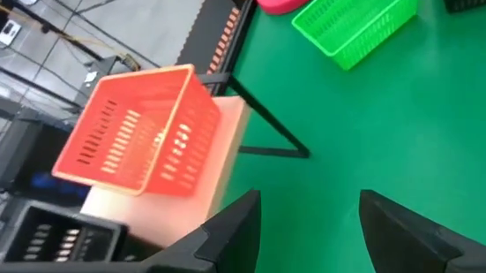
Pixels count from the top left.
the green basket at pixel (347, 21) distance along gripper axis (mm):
402
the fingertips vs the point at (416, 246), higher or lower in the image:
higher
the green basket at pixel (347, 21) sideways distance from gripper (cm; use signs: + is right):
8.9
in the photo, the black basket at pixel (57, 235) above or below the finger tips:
below
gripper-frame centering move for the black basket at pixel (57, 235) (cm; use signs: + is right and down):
(-24.1, 12.0)
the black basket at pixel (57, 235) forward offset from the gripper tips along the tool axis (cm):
14.3
